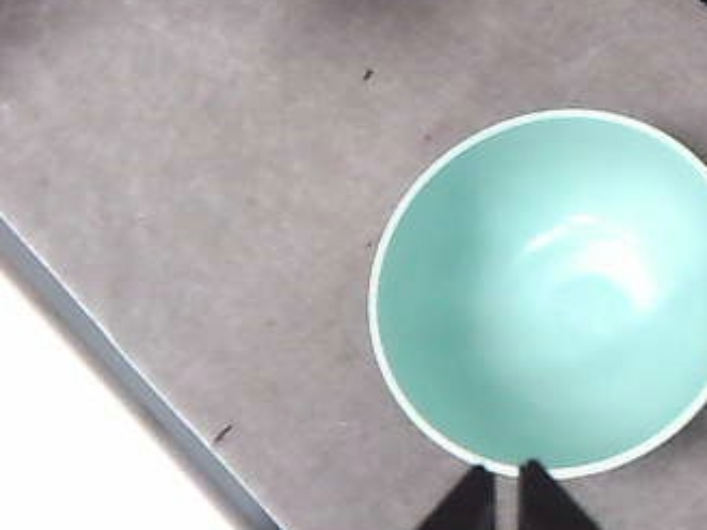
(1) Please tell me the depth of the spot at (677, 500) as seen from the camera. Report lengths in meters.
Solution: 0.314 meters
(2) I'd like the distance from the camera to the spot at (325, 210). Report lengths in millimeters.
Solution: 405 millimeters
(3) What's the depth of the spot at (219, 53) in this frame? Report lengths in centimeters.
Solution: 45.5 centimeters
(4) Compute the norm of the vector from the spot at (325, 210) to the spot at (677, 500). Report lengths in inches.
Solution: 7.1 inches
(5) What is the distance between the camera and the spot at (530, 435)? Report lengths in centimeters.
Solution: 31.9 centimeters
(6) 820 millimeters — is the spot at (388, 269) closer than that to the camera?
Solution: Yes
